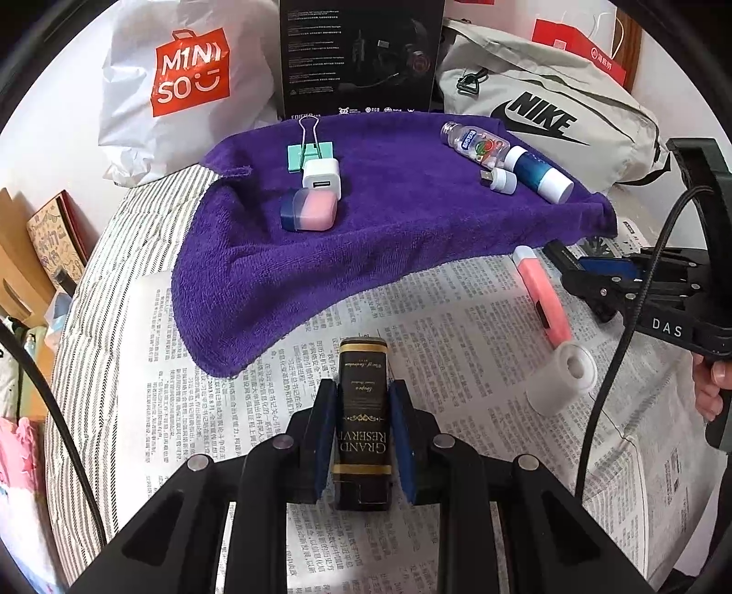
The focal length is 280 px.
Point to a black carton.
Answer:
(362, 55)

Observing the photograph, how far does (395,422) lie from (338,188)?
0.164 meters

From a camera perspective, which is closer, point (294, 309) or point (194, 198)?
point (294, 309)

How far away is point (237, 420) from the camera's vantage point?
11.6cm

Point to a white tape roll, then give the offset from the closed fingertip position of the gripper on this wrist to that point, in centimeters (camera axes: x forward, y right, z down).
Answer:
[561, 379], offset (-2.9, 9.0, -0.7)

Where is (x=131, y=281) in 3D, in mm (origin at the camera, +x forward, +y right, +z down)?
(161, -178, -28)

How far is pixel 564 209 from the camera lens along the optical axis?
0.166 meters

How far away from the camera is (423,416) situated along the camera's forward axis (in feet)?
0.304

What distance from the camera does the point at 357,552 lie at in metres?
0.084

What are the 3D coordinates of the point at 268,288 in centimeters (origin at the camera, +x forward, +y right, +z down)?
(12.1, -4.2, -1.3)

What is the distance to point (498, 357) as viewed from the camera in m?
0.139

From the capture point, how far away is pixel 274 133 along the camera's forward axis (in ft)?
0.753

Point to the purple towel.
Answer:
(366,238)

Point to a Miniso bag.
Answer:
(183, 78)

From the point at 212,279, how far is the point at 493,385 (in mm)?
143

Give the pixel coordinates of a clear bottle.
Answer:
(474, 142)

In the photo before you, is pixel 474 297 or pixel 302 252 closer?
pixel 302 252

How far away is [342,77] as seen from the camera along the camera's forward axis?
26.3 cm

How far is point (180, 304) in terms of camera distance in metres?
0.110

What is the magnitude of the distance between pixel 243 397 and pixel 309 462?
67 mm

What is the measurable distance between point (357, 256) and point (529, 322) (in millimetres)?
112

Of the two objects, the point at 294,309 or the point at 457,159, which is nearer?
the point at 294,309

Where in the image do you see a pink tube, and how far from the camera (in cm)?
[542,293], 15.1 cm
